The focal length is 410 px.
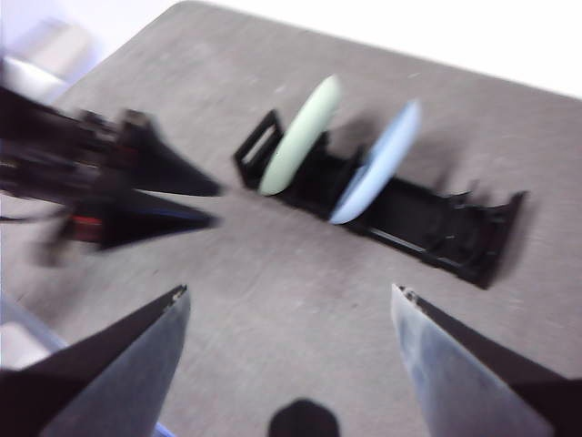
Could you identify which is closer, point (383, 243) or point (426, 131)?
point (383, 243)

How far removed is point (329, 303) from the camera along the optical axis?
22.16 inches

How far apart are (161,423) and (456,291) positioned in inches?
16.23

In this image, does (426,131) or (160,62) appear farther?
(160,62)

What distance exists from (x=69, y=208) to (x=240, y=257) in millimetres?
328

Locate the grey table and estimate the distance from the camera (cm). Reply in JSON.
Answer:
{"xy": [274, 274], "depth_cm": 59.6}

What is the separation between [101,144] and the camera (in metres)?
0.32

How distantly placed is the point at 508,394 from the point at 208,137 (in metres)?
0.74

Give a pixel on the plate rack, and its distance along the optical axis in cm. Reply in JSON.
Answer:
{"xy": [400, 214], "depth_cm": 62.0}

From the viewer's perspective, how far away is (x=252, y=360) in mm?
533

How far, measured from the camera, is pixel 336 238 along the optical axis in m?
0.62

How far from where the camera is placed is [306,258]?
606 mm

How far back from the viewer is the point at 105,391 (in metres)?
0.08

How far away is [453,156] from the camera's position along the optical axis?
67.7 centimetres

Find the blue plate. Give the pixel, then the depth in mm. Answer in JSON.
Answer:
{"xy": [382, 164], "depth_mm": 475}

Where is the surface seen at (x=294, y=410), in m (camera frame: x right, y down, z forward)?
(-0.005, 0.232, 0.494)

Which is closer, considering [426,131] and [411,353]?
[411,353]

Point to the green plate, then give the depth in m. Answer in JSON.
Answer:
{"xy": [299, 137], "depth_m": 0.535}

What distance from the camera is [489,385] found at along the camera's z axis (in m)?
0.08

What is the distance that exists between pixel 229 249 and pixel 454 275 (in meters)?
0.33

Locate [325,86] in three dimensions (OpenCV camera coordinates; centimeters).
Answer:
(3.6, -17.6, 55.5)
